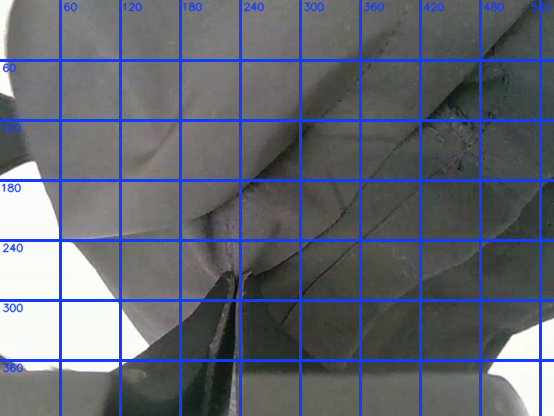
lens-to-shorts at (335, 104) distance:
14 cm
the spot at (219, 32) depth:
15 cm
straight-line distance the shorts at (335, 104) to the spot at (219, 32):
4 cm
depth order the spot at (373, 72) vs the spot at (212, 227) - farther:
the spot at (212, 227)
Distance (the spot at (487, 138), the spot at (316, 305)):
7 cm
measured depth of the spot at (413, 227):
14 cm
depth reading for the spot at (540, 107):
12 cm
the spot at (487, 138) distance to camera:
13 cm
